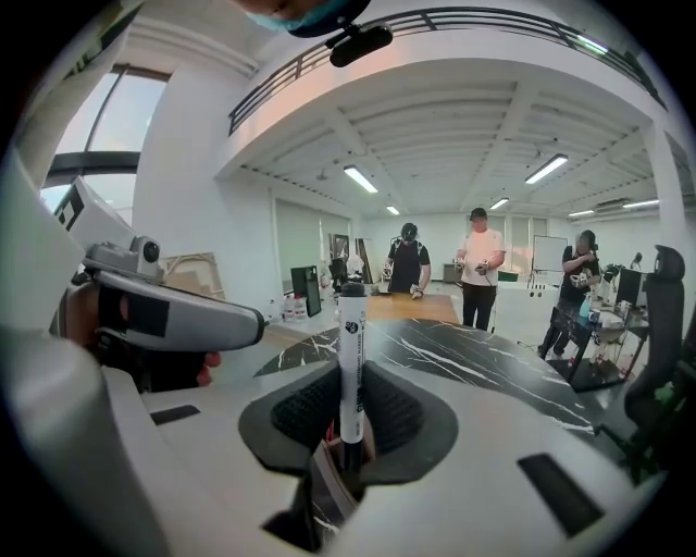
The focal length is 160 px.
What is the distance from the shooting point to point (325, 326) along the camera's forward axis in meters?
2.761

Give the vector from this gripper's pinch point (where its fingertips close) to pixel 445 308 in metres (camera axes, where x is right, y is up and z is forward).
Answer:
(0.952, -0.245, 1.403)

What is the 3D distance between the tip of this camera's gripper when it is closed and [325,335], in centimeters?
52.9

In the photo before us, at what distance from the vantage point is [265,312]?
9.690 feet

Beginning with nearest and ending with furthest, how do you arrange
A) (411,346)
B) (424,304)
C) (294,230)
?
(411,346)
(424,304)
(294,230)

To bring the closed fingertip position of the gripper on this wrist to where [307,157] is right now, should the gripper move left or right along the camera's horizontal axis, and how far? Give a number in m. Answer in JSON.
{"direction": "left", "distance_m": 0.704}

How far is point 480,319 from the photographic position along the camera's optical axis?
5.397ft

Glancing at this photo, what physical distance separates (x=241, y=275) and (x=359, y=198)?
364.2cm

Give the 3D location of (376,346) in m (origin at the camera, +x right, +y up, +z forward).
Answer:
(0.083, -0.220, 0.509)

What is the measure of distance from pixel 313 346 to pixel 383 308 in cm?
114.6

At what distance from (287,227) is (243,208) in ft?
3.570

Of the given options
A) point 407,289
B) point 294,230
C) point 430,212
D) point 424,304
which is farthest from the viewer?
point 430,212

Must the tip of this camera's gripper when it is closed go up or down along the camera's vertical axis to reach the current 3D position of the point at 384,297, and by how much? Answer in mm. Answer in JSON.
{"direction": "down", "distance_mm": 173}

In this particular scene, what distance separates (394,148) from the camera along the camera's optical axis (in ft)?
6.856

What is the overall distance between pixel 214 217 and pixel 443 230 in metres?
6.238

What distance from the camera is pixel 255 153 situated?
1601 mm

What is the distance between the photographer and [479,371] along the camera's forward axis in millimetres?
325

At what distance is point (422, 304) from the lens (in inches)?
65.62

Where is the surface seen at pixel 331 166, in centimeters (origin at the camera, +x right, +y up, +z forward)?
(-36.8, 203.7, 264.0)

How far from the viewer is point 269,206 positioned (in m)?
2.914

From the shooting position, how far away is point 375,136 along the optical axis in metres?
1.821

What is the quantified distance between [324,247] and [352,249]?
1.458m

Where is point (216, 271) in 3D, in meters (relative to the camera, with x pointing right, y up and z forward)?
(-2.005, 0.111, 2.051)

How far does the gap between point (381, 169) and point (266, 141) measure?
2053 millimetres

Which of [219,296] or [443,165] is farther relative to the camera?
[443,165]

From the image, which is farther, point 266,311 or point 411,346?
point 266,311

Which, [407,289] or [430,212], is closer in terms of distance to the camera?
[407,289]
